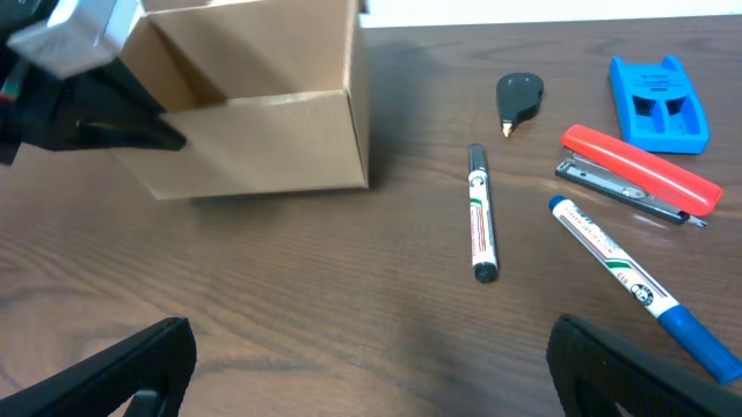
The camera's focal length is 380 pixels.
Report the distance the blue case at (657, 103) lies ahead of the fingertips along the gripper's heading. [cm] Approx. 25 centimetres
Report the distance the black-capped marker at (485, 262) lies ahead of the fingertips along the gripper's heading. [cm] Approx. 14 centimetres
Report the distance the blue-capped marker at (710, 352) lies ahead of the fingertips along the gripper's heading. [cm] Approx. 7 centimetres
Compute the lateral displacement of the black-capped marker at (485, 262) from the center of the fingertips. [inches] 3 inches right
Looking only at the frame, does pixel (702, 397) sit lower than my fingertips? Yes
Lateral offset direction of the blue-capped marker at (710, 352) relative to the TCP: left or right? Right
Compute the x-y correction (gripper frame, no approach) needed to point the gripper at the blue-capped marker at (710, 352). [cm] 17 centimetres right, 7 centimetres down
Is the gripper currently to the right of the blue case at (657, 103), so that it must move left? No
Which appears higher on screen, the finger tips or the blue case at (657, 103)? The blue case at (657, 103)
